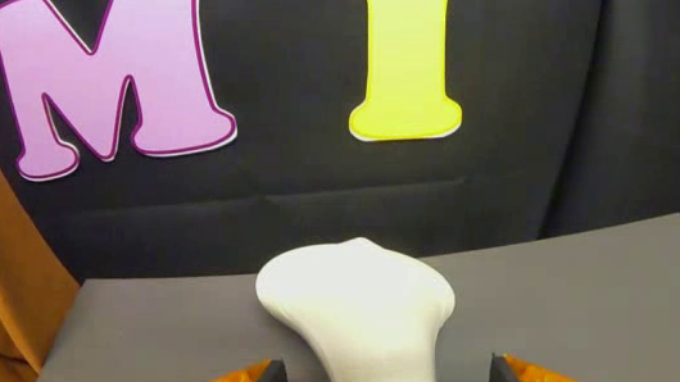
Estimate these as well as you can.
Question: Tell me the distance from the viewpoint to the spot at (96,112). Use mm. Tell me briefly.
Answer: Close to 520 millimeters.

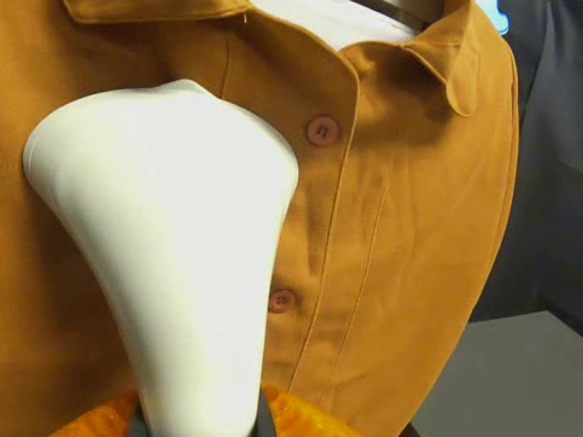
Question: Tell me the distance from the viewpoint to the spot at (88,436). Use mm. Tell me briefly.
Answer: Close to 86 millimeters.

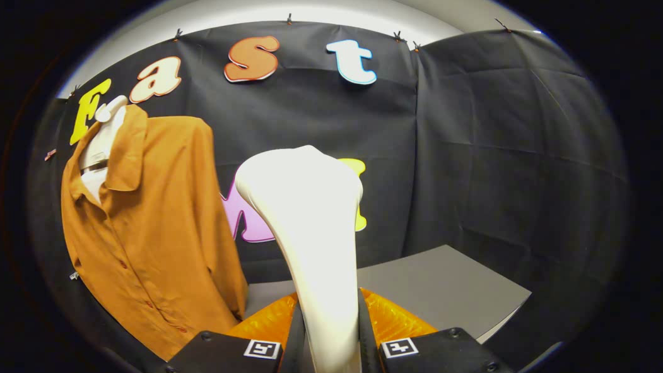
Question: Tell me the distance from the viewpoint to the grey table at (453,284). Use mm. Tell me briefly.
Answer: Close to 318 millimeters.

